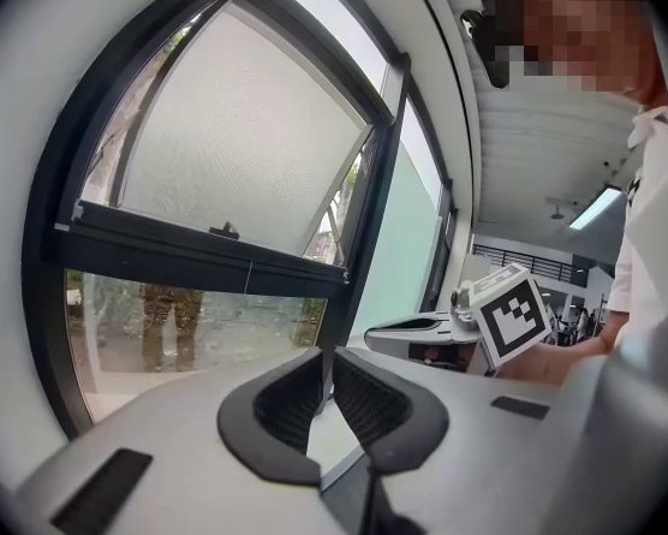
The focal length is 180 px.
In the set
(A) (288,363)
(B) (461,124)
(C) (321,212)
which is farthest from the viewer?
(B) (461,124)

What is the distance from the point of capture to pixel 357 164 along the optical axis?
0.795 m

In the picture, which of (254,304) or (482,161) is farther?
(482,161)

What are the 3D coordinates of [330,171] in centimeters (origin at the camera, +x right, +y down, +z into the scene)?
(-1.2, -45.9, 80.1)

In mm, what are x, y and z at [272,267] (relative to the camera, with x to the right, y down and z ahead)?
(-162, 1, 461)

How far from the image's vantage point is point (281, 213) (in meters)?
0.750

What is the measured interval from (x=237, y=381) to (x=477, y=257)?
3467mm

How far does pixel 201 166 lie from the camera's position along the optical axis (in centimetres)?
46.3

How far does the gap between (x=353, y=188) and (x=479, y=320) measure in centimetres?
77.3

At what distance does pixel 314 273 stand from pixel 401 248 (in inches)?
38.12

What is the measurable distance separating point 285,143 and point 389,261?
95.5 centimetres

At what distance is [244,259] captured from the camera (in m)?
0.398

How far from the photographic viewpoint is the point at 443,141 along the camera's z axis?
1452 millimetres

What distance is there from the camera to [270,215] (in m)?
0.725

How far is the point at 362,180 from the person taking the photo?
2.503 ft

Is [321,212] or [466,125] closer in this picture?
[321,212]

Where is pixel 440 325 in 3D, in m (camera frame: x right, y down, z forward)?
(0.120, 0.066, 0.186)

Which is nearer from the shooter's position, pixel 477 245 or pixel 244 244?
pixel 244 244

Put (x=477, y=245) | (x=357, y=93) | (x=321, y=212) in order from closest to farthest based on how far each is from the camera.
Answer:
1. (x=357, y=93)
2. (x=321, y=212)
3. (x=477, y=245)

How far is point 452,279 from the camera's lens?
2.749 m

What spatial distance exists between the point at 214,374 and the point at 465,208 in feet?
12.004

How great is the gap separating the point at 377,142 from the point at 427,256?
1.651m

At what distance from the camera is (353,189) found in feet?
2.566
